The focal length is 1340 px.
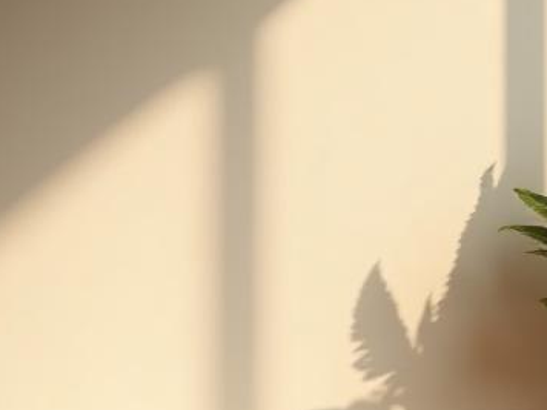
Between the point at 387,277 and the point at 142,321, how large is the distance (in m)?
0.61

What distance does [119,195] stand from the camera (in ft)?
11.0

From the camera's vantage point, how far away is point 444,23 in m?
3.32

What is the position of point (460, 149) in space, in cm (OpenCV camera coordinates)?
(46, -14, 329)

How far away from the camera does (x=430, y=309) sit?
3.25m

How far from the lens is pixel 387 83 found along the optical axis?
332 centimetres

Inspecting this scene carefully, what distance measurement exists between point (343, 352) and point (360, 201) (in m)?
0.37

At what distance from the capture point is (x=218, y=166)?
3331 mm

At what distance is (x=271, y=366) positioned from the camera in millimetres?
3271

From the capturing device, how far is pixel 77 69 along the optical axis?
3.38 metres

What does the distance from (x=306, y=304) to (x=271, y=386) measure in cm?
22

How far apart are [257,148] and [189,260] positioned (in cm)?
32

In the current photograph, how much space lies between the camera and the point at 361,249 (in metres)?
3.29

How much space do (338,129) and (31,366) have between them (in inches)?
37.4

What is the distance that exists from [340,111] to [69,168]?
682 mm

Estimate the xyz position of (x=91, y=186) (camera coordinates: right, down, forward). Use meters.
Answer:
(-0.45, -0.04, 3.36)

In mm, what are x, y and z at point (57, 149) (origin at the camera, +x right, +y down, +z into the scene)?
(-531, -136, 3368)

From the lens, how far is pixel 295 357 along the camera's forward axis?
10.7 feet
